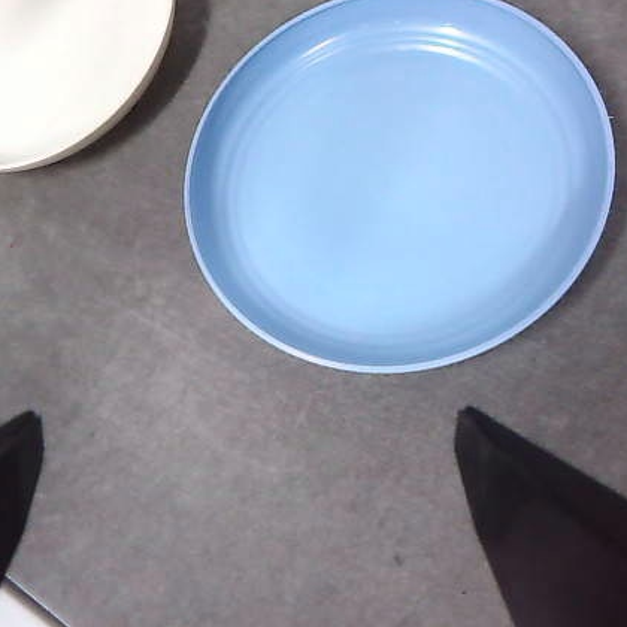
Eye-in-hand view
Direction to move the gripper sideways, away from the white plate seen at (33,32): right.
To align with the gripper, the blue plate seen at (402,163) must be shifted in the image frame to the left.
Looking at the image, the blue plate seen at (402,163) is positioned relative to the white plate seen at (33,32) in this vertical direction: down.
